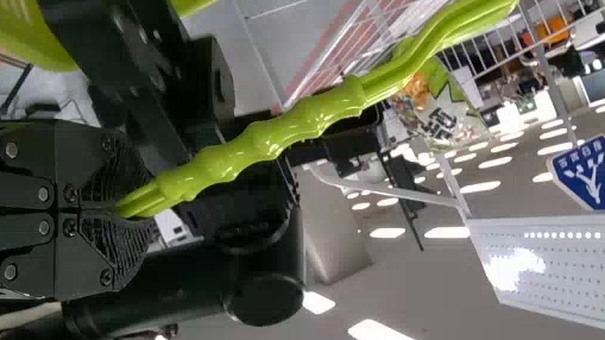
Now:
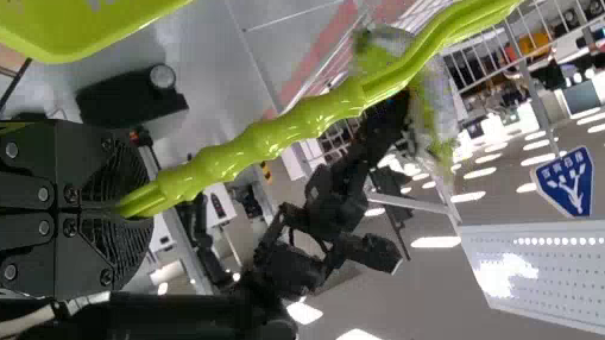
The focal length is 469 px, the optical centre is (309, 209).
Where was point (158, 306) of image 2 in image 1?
moved
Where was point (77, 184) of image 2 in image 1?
on the gripper
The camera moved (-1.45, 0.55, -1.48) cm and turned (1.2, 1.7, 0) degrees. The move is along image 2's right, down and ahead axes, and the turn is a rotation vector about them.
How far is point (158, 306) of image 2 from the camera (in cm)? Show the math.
Match in image 1: it moved, so can't triangulate
Estimated depth ≈ 57.3 cm
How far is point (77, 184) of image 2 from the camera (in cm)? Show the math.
Match in image 1: it moves with the camera, so can't triangulate
Estimated depth ≈ 15.7 cm
